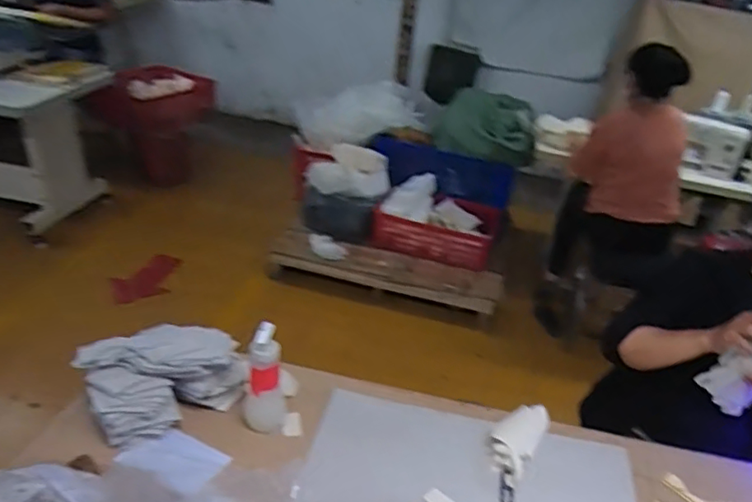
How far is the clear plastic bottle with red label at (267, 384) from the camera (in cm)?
104.8
